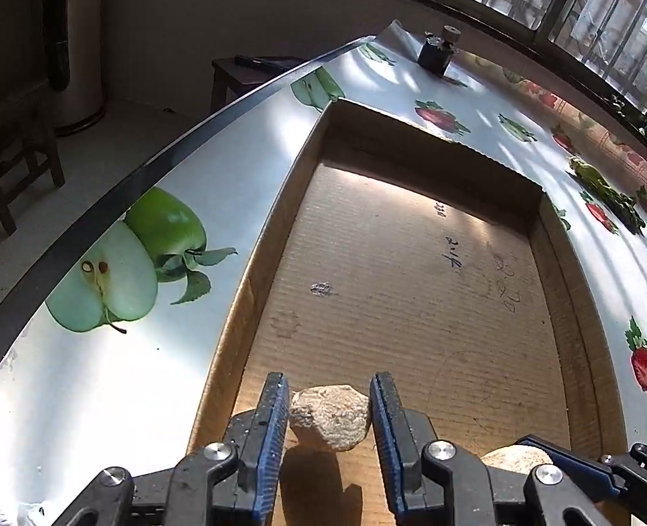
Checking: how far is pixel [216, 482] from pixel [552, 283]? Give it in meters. About 0.262 m
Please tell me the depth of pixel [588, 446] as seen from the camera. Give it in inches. About 5.7 in
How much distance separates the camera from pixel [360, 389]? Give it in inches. About 6.0 in
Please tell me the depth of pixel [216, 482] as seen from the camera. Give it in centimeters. About 6.8 cm
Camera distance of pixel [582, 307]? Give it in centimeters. About 19.8 cm
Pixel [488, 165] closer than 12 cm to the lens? No
